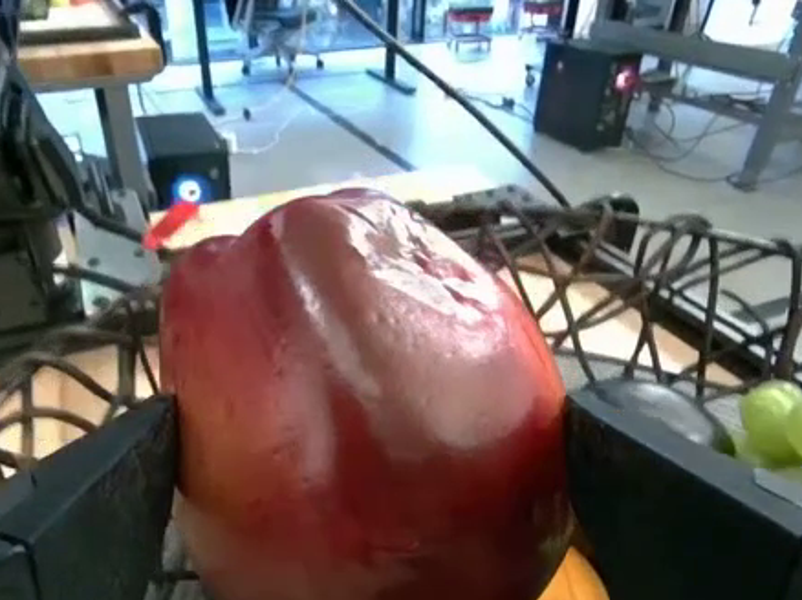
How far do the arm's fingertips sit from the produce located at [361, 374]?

~0.026 meters.

